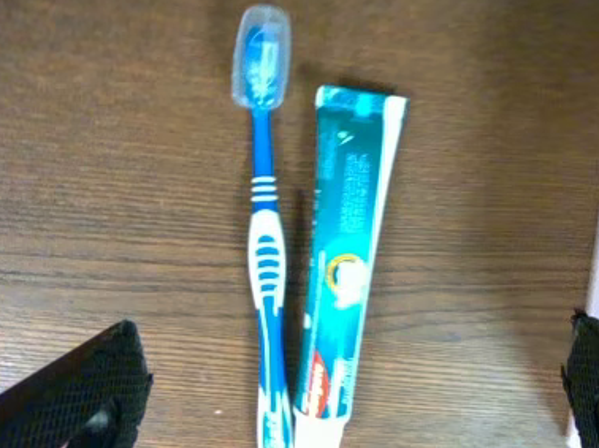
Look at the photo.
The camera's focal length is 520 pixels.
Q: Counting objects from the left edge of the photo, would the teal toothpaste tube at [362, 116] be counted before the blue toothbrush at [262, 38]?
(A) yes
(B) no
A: (B)
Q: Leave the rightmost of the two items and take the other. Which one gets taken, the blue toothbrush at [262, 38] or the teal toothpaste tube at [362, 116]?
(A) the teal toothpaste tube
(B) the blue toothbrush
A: (B)
